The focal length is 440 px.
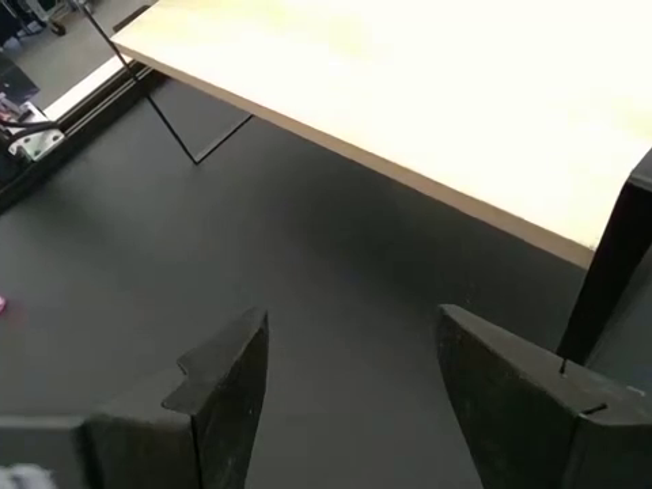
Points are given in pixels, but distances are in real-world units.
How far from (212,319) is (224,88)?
0.591 feet

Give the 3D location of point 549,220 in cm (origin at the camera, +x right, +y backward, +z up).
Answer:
(7.1, -14.2, 0.8)

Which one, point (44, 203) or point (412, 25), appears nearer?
point (412, 25)

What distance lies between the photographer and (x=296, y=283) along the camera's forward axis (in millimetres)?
343

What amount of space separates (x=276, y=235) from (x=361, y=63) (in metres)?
0.187

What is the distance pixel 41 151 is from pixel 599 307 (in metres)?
0.647

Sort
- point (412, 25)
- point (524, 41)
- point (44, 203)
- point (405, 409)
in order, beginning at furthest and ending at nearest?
point (44, 203), point (405, 409), point (412, 25), point (524, 41)

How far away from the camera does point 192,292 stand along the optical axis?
37.0 cm

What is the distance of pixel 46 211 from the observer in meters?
0.520

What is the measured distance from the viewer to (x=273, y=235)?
1.248 ft

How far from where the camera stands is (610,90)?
16.5cm

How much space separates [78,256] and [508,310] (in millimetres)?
413

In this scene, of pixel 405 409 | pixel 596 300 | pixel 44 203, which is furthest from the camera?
pixel 44 203

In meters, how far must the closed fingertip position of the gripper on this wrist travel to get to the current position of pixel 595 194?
0.093

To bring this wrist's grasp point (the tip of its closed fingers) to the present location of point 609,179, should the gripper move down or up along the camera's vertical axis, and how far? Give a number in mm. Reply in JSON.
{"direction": "up", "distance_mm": 40}

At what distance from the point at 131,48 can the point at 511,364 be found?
0.366 m

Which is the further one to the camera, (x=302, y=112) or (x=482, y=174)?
(x=302, y=112)

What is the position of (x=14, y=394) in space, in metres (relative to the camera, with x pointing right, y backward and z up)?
(-0.270, -0.365, -0.130)

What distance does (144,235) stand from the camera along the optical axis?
435 mm

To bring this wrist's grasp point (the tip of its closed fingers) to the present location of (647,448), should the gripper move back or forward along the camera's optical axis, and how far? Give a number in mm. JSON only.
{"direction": "back", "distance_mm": 61}

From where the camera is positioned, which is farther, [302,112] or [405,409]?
[405,409]

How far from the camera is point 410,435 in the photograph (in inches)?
10.06

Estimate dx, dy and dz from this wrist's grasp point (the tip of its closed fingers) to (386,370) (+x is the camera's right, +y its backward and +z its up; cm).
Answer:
(3.2, -17.3, -6.1)

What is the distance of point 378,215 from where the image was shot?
0.358 m

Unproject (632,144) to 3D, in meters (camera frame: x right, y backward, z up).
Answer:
(0.102, -0.150, 0.033)

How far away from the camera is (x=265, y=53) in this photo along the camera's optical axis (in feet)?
0.862

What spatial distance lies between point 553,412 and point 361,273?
26.7 cm
